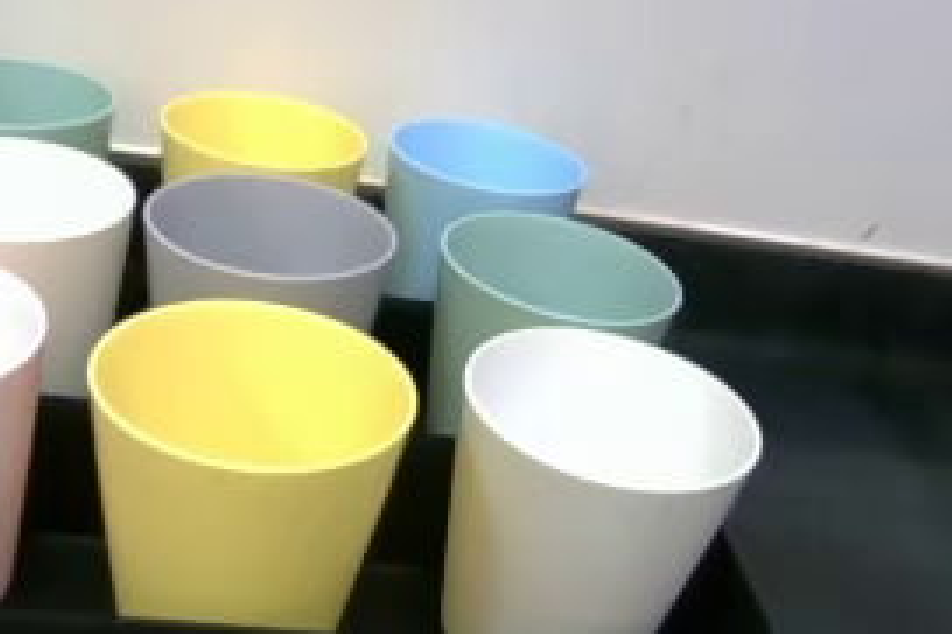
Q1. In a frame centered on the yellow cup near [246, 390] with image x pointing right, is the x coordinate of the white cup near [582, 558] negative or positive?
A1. positive

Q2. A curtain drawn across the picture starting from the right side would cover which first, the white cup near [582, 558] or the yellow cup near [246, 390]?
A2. the white cup

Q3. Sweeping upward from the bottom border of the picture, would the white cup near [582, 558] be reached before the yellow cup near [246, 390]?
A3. yes

